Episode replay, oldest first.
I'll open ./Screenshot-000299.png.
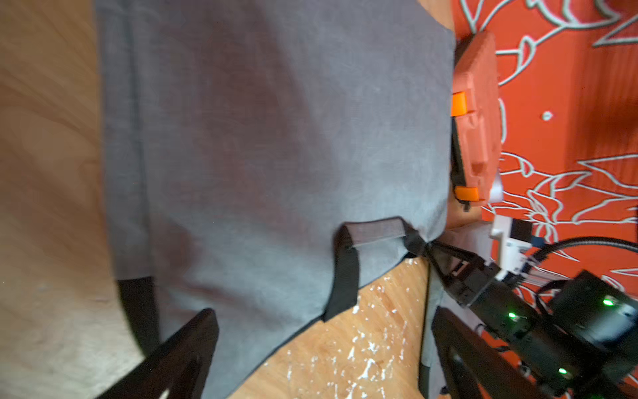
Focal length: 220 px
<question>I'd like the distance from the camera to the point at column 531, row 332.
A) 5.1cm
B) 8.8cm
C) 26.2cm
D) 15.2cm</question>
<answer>C)</answer>
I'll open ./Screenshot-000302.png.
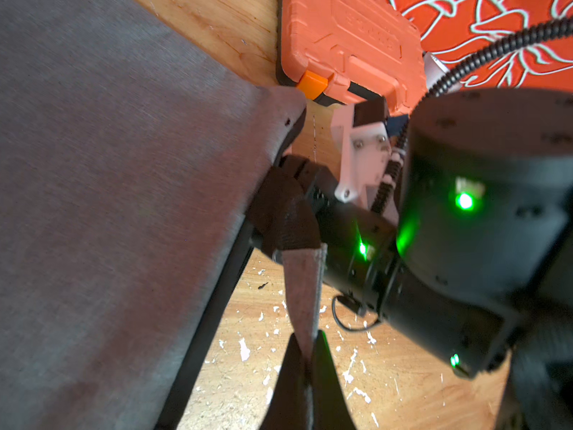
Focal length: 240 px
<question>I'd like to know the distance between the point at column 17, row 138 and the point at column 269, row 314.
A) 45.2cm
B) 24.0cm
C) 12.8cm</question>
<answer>B)</answer>
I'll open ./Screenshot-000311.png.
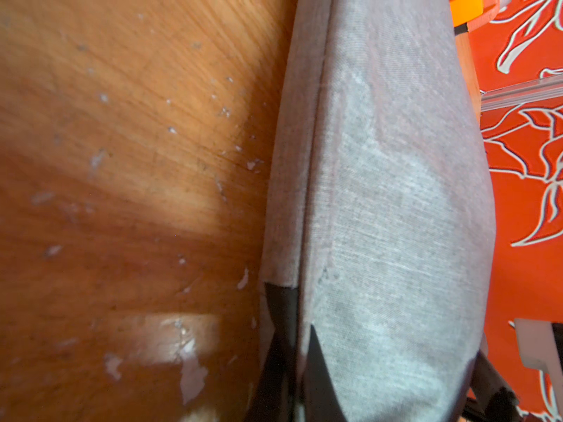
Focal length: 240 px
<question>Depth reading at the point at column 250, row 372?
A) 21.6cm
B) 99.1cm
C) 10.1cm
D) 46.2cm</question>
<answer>C)</answer>
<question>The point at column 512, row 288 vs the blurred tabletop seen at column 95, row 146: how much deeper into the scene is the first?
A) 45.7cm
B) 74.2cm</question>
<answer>A)</answer>
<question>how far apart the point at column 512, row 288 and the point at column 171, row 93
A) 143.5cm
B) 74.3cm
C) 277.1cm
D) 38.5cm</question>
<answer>B)</answer>
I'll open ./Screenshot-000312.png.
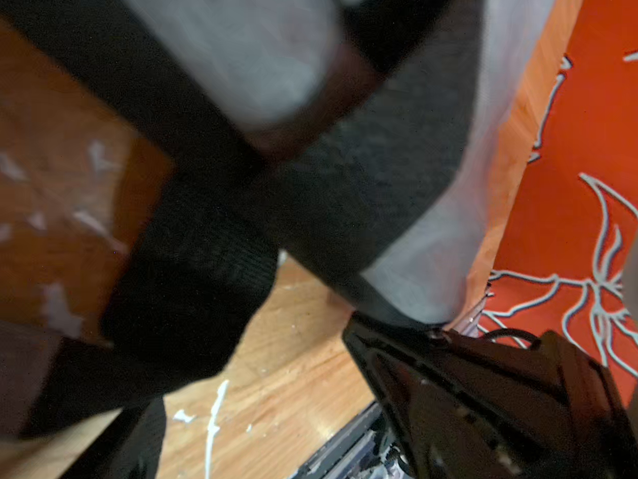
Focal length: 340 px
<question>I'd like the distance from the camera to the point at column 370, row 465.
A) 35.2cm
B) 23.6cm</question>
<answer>A)</answer>
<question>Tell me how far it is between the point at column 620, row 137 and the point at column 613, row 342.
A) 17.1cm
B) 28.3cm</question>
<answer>B)</answer>
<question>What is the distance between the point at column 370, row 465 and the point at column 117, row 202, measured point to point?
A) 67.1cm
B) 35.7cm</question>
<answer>B)</answer>
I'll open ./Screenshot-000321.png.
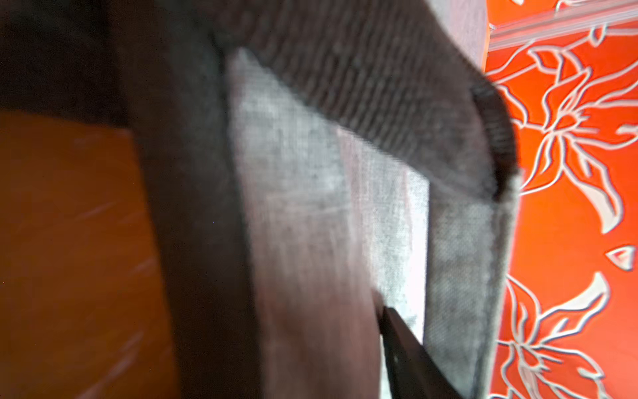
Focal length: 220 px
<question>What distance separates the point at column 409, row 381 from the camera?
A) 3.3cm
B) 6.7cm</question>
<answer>B)</answer>
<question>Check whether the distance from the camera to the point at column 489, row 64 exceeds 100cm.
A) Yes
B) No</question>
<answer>B)</answer>
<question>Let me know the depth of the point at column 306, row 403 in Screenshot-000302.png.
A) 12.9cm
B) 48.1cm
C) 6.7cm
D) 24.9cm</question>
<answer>C)</answer>
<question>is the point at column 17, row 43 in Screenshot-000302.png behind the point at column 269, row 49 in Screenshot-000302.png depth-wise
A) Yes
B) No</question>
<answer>B)</answer>
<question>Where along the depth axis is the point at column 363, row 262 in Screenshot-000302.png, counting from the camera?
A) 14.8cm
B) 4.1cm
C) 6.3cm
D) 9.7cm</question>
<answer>A)</answer>
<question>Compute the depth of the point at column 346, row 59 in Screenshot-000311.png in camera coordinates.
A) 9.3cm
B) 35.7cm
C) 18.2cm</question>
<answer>A)</answer>
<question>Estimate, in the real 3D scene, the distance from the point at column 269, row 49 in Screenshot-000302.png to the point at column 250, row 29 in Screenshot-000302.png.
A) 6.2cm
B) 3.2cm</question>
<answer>B)</answer>
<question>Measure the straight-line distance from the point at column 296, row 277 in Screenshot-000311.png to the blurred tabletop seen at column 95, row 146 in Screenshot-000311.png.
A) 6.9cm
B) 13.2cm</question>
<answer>A)</answer>
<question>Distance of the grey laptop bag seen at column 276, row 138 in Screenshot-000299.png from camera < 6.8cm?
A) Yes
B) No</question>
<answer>B)</answer>
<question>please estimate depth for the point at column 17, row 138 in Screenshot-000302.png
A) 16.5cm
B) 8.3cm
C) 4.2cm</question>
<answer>A)</answer>
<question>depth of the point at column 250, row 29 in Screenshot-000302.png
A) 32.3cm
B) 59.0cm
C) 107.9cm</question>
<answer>A)</answer>
